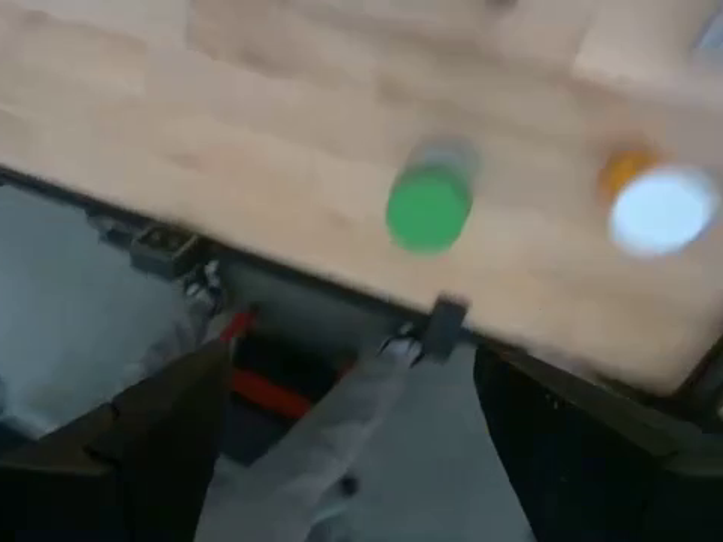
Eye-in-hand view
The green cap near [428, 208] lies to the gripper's right.
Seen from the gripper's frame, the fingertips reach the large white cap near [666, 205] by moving 176 mm right, 1 mm up and 157 mm forward.
